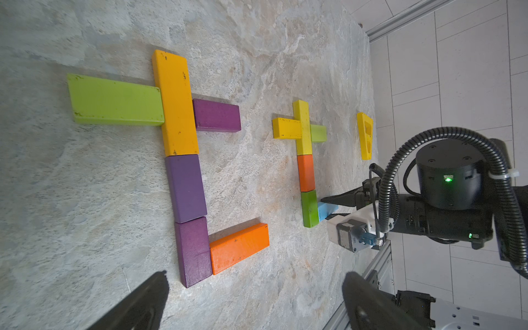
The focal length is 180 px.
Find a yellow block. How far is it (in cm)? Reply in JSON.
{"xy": [171, 71], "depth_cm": 17.2}
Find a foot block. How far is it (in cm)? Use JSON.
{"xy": [233, 248], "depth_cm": 21.0}
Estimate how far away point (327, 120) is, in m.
0.413
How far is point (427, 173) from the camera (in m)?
0.228
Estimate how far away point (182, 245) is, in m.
0.173
